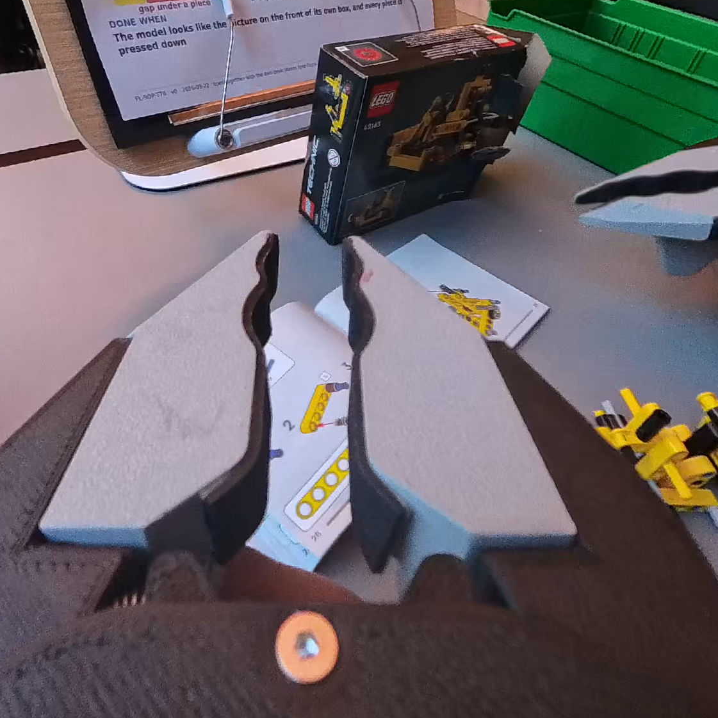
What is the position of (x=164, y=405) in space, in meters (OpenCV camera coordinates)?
(-0.031, 0.006, 0.080)

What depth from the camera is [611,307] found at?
0.362 metres

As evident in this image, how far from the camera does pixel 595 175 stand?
48.7cm

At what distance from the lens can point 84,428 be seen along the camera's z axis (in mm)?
76

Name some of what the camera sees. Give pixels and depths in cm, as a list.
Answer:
- green bin (683, 79): 40.6 cm
- box (410, 132): 31.9 cm
- open instruction booklet (310, 425): 23.9 cm

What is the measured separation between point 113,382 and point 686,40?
0.709 meters

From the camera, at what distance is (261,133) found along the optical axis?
0.299m

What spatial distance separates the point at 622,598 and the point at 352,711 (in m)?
0.033

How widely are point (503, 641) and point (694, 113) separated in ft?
1.624

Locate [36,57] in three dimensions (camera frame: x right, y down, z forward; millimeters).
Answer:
(-1332, -1251, 1850)

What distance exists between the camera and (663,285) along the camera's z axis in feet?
1.274

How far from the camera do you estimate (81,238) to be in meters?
0.316

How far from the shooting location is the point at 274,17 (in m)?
0.303

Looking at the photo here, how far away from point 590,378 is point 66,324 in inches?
11.78

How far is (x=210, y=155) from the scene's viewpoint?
29.4 centimetres
